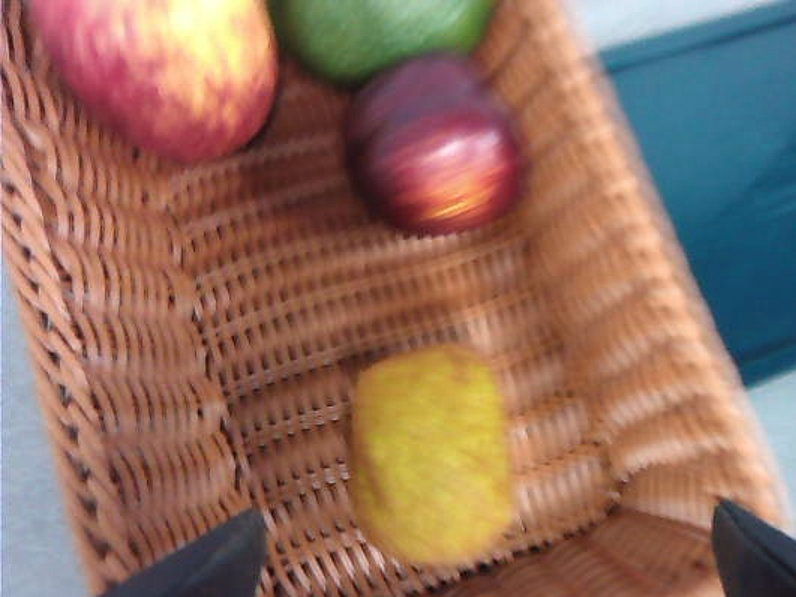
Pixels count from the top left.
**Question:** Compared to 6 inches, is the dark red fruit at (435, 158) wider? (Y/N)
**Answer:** N

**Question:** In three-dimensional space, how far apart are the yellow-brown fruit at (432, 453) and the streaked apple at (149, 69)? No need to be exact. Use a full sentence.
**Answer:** Measured point to point, the yellow-brown fruit and the streaked apple are 6 inches apart.

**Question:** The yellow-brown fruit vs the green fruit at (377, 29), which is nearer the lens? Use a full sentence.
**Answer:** When the yellow-brown fruit and the green fruit at (377, 29) are compared by distance to the camera, the closer is the yellow-brown fruit.

